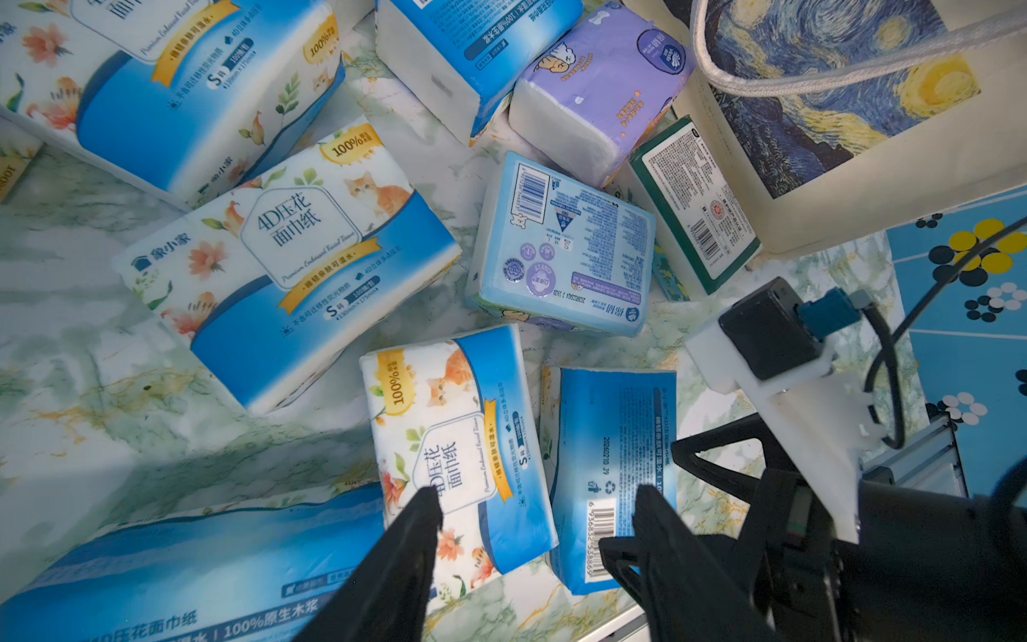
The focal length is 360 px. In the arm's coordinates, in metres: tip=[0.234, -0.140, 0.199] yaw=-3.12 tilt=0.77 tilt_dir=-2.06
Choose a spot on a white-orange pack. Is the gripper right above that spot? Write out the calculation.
White-orange pack: pixel (456, 444)
Going straight down, the gripper lands at: (440, 436)
Error right in the image ≈ 0.009 m
Error up in the image ≈ -0.004 m
Image right, in the arm's axes = (cos(yaw), sin(yaw)) = (cos(-3.12), sin(-3.12)) = (-1.000, -0.022)
Image up, in the arm's axes = (-sin(yaw), cos(yaw)) = (0.022, -1.000)
Move = error right × image right + error up × image up = 0.009 × (-1.000, -0.022) + (-0.004) × (0.022, -1.000) = (-0.009, 0.004) m
Target = tip + move = (0.234, -0.140) + (-0.009, 0.004) = (0.225, -0.136) m
Length of the move = √((-0.009)² + 0.004²) = 0.010 m
Lined up (within 0.02 m)? 0.010 < 0.02, so yes
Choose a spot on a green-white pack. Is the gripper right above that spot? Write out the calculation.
Green-white pack: pixel (696, 206)
Going straight down, the gripper lands at: (440, 436)
Error right in the image ≈ 0.219 m
Error up in the image ≈ 0.169 m
Image right, in the arm's axes = (cos(yaw), sin(yaw)) = (cos(-3.12), sin(-3.12)) = (-1.000, -0.022)
Image up, in the arm's axes = (-sin(yaw), cos(yaw)) = (0.022, -1.000)
Move = error right × image right + error up × image up = 0.219 × (-1.000, -0.022) + 0.169 × (0.022, -1.000) = (-0.215, -0.174) m
Target = tip + move = (0.234, -0.140) + (-0.215, -0.174) = (0.019, -0.314) m
Length of the move = √((-0.215)² + (-0.174)²) = 0.277 m
Lined up (within 0.02 m)? 0.277 ≥ 0.02, so no
